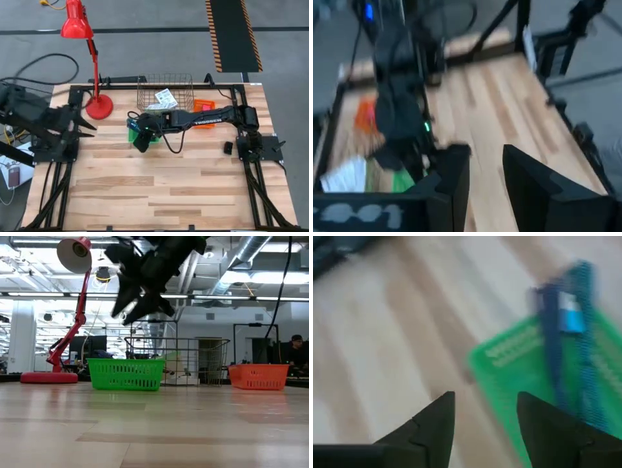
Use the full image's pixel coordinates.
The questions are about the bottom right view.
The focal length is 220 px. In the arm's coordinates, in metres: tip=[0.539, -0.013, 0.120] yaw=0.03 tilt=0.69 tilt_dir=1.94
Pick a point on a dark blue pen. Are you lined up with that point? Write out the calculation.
Dark blue pen: pixel (549, 353)
Spot straight below the gripper: (503, 409)
Offset right in the picture: about 0.038 m
Offset up in the picture: about 0.043 m
Picture right, in the arm's axes = (cos(yaw), sin(yaw)) = (cos(0.03), sin(0.03)) = (1.000, 0.030)
Picture up, in the arm's axes = (-sin(yaw), cos(yaw)) = (-0.030, 1.000)
Move = offset right * picture right + offset up * picture up = 0.038 * (1.000, 0.030) + 0.043 * (-0.030, 1.000) = (0.037, 0.044) m
Target = tip + move = (0.539, -0.013) + (0.037, 0.044) = (0.576, 0.031) m
Distance to move = sqrt(0.037^2 + 0.044^2) = 0.057 m
Lined up (within 0.02 m)? 0.057 >= 0.02, so no
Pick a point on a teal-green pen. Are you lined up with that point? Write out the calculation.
Teal-green pen: pixel (585, 339)
Spot straight below the gripper: (503, 409)
Offset right in the picture: about 0.067 m
Offset up in the picture: about 0.053 m
Picture right, in the arm's axes = (cos(yaw), sin(yaw)) = (cos(0.03), sin(0.03)) = (1.000, 0.030)
Picture up, in the arm's axes = (-sin(yaw), cos(yaw)) = (-0.030, 1.000)
Move = offset right * picture right + offset up * picture up = 0.067 * (1.000, 0.030) + 0.053 * (-0.030, 1.000) = (0.065, 0.055) m
Target = tip + move = (0.539, -0.013) + (0.065, 0.055) = (0.604, 0.042) m
Distance to move = sqrt(0.065^2 + 0.055^2) = 0.085 m
Lined up (within 0.02 m)? 0.085 >= 0.02, so no
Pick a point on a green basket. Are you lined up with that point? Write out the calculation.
Green basket: pixel (571, 393)
Spot straight below the gripper: (503, 409)
Offset right in the picture: about 0.054 m
Offset up in the picture: about 0.014 m
Picture right, in the arm's axes = (cos(yaw), sin(yaw)) = (cos(0.03), sin(0.03)) = (1.000, 0.030)
Picture up, in the arm's axes = (-sin(yaw), cos(yaw)) = (-0.030, 1.000)
Move = offset right * picture right + offset up * picture up = 0.054 * (1.000, 0.030) + 0.014 * (-0.030, 1.000) = (0.054, 0.016) m
Target = tip + move = (0.539, -0.013) + (0.054, 0.016) = (0.593, 0.003) m
Distance to move = sqrt(0.054^2 + 0.016^2) = 0.056 m
Lined up (within 0.02 m)? 0.056 >= 0.02, so no
